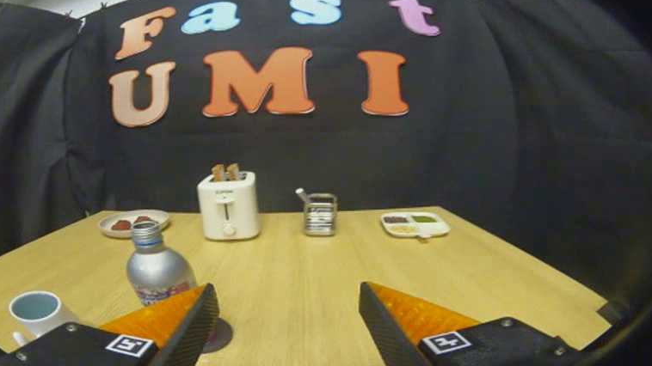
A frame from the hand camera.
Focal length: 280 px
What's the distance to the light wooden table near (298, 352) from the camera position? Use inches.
Approximately 10.6 in.
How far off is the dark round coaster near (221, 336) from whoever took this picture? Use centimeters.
Approximately 28.3 cm.
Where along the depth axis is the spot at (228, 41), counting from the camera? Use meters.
Approximately 0.779 m.
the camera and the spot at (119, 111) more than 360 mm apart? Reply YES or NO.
YES.
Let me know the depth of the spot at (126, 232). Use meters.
Approximately 0.592 m.
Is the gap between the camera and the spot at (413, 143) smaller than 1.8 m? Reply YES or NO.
YES.
